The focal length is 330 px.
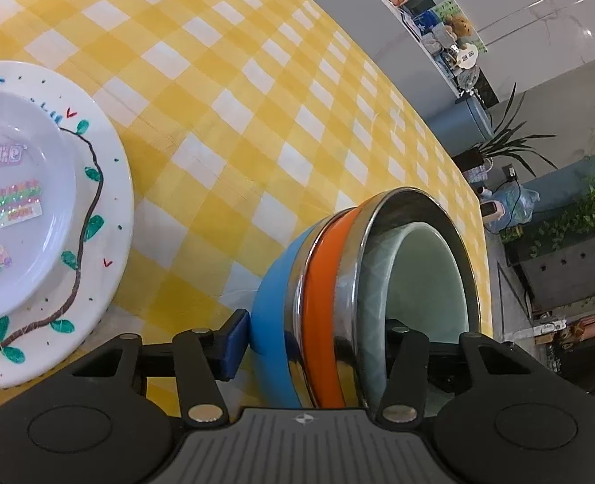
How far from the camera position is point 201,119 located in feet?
0.619

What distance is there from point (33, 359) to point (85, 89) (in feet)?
0.445

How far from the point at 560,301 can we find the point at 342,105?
11.606ft

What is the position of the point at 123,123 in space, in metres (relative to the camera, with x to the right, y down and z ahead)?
(-0.093, -0.063, 0.151)

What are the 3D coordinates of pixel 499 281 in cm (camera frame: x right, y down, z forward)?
(143.2, 28.3, 203.1)

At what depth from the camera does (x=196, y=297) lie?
157 mm

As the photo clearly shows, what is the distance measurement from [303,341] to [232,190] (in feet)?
0.374

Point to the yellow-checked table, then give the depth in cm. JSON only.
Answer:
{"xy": [235, 97], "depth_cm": 21.4}

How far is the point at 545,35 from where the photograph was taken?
1171mm

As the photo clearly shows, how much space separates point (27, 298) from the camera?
0.089 m

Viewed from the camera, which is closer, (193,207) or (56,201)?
(56,201)

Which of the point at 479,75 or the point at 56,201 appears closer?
the point at 56,201

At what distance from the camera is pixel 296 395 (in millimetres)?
106

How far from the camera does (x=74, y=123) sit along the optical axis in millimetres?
116

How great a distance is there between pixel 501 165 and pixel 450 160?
1.897 meters

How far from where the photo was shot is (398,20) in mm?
1231

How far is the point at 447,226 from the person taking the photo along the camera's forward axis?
16.6 centimetres

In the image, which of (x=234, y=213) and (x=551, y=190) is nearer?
(x=234, y=213)
